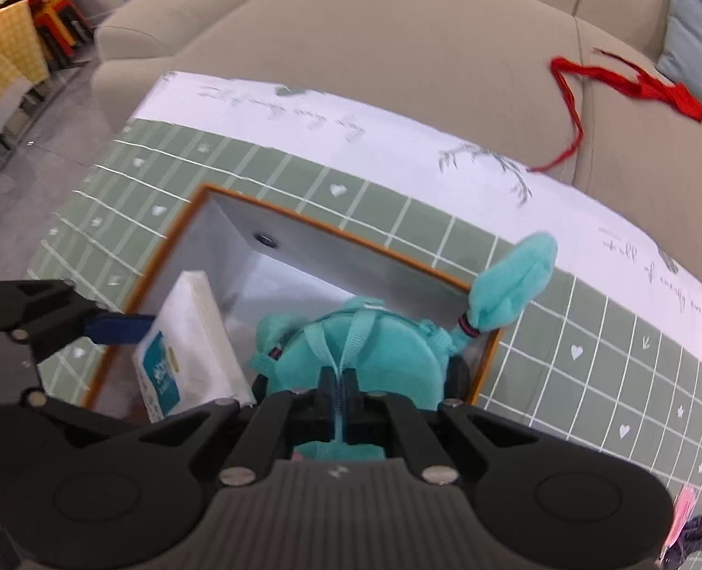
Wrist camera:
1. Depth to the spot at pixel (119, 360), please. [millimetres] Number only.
192
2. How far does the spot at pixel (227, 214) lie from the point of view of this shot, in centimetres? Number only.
25.0
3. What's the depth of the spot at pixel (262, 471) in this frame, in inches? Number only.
2.4
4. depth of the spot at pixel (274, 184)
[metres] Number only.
0.345
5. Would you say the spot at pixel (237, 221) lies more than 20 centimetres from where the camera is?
yep
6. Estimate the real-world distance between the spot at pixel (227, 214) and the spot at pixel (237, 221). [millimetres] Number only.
10
